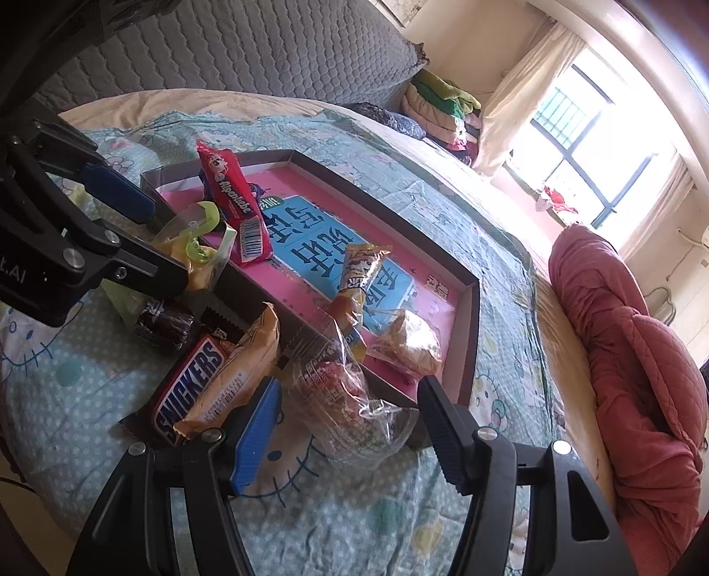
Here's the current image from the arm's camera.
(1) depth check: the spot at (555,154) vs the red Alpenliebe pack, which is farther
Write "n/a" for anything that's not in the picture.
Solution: The spot at (555,154)
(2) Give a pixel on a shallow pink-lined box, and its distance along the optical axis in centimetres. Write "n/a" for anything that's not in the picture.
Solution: (470,319), 25.4 cm
